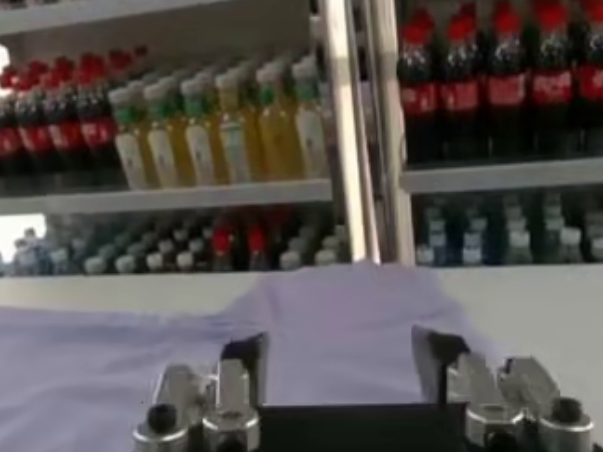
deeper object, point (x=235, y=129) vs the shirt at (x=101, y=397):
point (x=235, y=129)
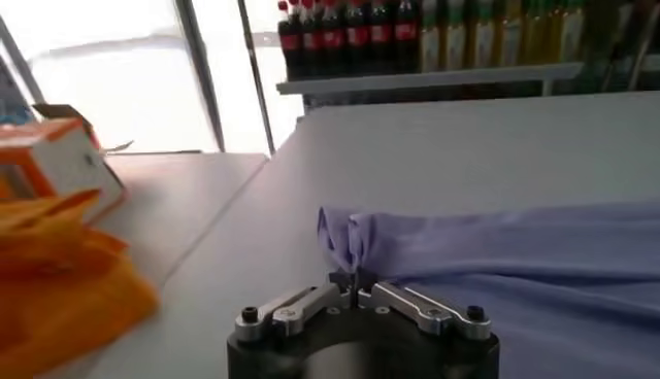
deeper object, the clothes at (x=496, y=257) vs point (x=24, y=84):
point (x=24, y=84)
